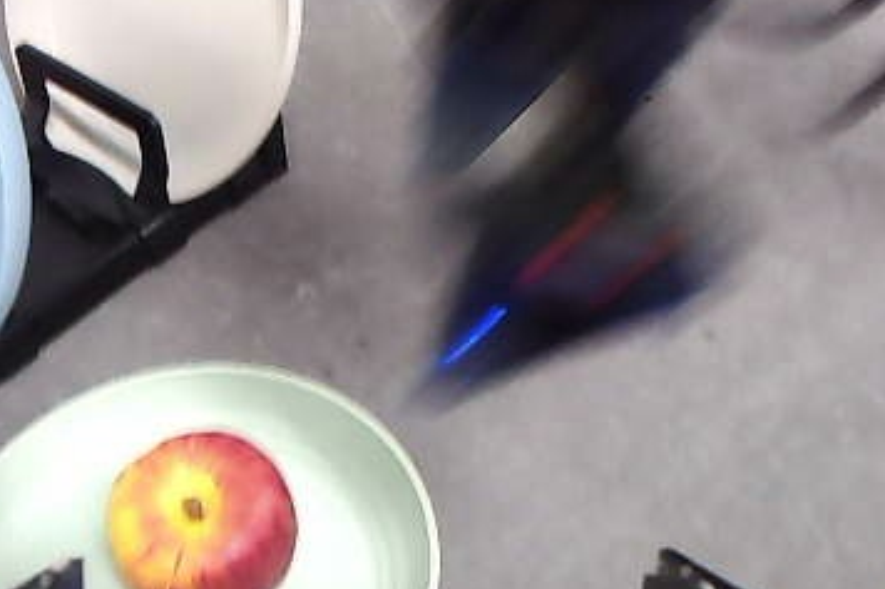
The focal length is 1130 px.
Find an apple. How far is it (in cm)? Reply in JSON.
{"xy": [197, 510], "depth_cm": 41.8}
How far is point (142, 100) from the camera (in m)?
0.588
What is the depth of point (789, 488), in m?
0.481
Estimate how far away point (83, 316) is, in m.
0.561
